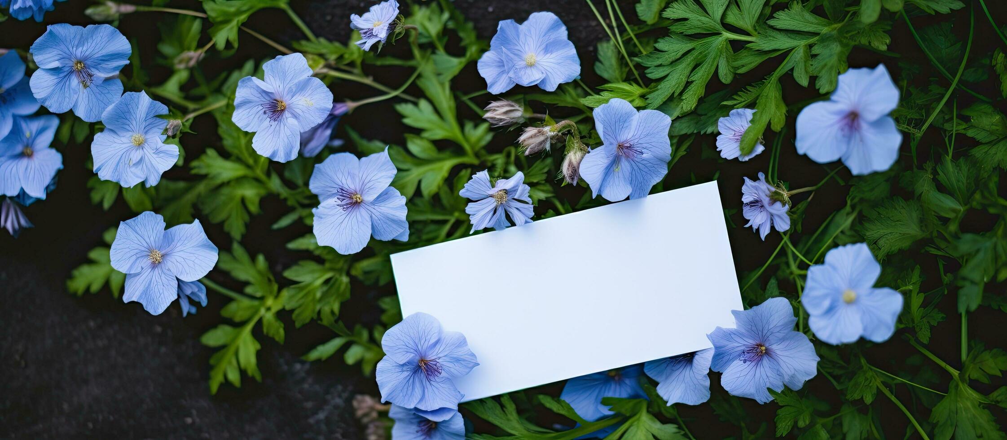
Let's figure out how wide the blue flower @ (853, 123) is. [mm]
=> I'd say 38 mm.
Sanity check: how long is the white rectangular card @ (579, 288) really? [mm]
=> It measures roughly 144 mm.
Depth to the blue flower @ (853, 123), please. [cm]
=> It's roughly 23.8 cm from the lens.
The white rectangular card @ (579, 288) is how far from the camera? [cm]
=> I'd say 29.6 cm.
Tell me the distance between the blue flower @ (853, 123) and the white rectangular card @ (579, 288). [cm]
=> Around 12.3 cm.
